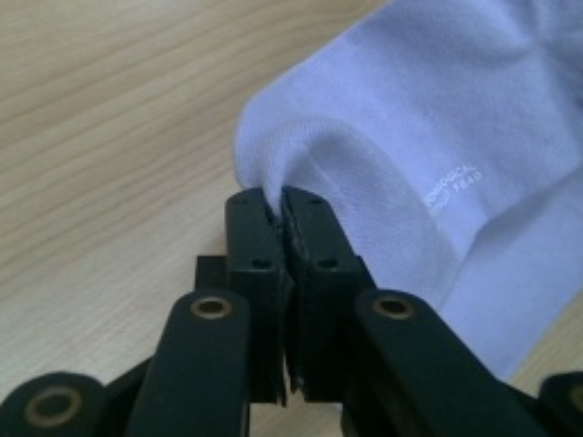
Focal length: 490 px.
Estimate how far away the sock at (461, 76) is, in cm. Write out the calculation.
Actual size ~ 7.5 cm
Opposite edges: (395, 2), (554, 181)
Apparent size = sqrt((554 - 395)**2 + (181 - 2)**2) = 239 px
Distance from the camera = focal length * actual size / apparent size = 490 * 7.5 / 239 = 15.4 cm
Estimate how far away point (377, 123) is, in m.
0.139
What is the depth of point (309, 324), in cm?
7.6
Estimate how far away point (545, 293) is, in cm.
19.0
